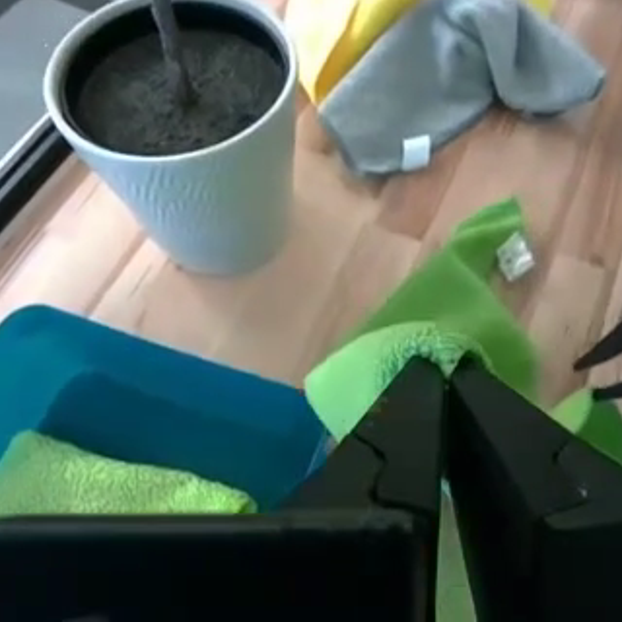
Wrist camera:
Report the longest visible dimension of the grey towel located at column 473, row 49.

20 centimetres

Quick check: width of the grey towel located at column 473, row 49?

10 centimetres

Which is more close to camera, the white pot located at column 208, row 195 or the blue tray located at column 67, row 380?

the white pot

